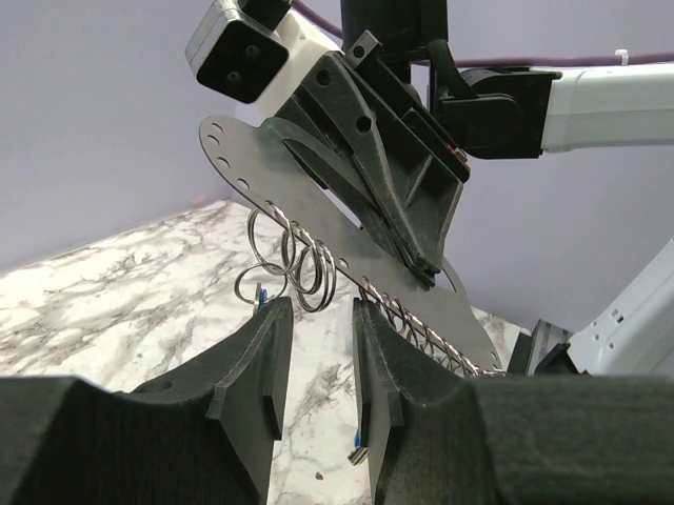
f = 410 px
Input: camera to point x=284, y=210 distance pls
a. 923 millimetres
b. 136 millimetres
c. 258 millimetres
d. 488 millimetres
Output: b
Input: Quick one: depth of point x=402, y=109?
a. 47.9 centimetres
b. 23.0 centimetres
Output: b
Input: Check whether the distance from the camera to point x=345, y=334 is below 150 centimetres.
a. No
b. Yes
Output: b
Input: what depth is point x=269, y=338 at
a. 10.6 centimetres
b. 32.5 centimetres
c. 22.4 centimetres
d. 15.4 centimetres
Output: a
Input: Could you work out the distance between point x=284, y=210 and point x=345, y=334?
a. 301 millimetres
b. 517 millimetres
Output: b
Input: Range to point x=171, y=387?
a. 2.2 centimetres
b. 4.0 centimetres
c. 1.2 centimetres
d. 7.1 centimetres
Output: d
